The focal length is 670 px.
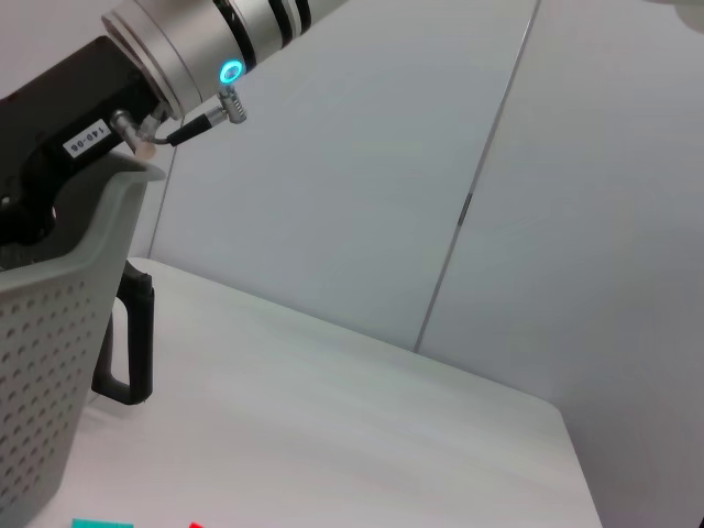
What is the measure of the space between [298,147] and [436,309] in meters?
0.271

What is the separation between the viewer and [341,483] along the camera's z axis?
482 mm

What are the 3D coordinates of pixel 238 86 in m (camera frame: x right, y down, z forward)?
(-0.137, -0.234, 0.860)

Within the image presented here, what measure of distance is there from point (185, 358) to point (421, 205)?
14.37 inches

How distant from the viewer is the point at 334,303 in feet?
2.869

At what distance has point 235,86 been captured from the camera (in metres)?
0.860

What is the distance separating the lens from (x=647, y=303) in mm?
797

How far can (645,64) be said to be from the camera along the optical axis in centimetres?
76.3

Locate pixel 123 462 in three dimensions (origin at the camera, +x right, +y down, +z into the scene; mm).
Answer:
(-140, 123, 427)

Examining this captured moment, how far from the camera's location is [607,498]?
83.9 cm

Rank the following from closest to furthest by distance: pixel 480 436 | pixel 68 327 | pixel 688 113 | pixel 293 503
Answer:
pixel 68 327
pixel 293 503
pixel 480 436
pixel 688 113

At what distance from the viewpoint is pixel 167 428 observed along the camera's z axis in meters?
0.484

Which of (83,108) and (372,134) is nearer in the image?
(83,108)

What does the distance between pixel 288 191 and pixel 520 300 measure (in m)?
0.323

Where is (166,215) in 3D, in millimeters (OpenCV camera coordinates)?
(-240, -72, 904)

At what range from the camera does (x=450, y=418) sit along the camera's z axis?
2.195 ft

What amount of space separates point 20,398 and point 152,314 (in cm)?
17.4

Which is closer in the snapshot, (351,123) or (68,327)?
(68,327)

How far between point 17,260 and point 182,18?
17.0 cm

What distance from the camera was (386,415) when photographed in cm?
62.8

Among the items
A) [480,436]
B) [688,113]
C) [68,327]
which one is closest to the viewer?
[68,327]

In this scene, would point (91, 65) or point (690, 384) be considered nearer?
point (91, 65)

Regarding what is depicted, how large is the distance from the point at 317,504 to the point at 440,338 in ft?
1.431
